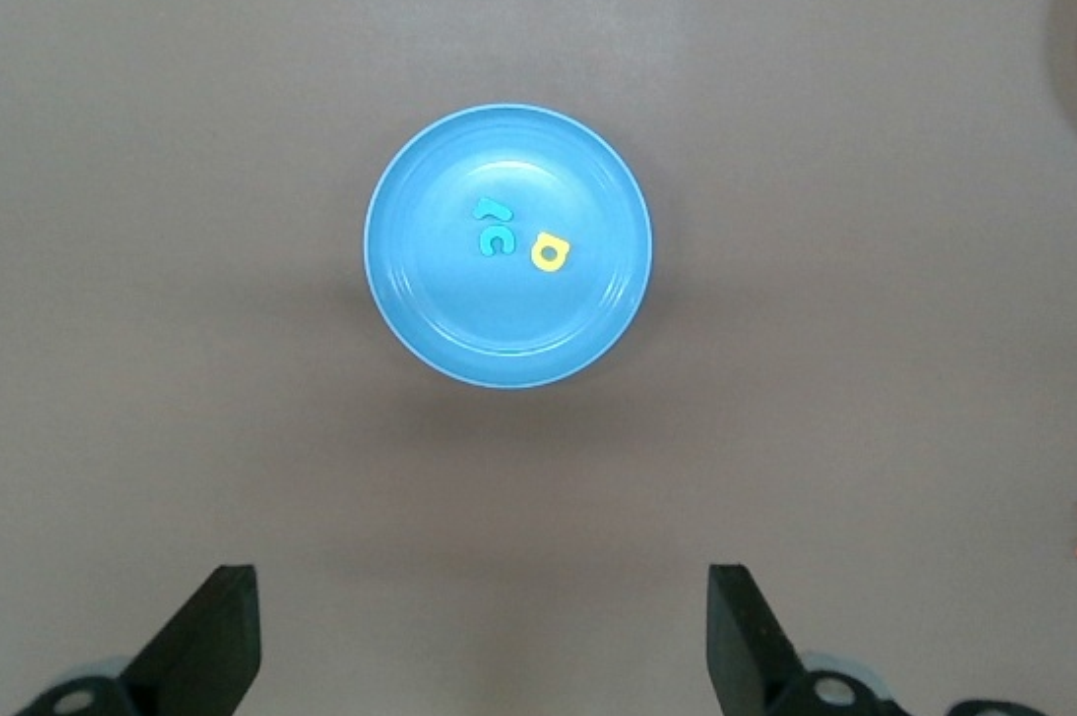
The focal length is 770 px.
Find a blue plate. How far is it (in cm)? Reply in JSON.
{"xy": [508, 221], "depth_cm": 53.9}
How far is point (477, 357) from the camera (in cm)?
55.0
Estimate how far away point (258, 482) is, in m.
0.586
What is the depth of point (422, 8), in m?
0.514
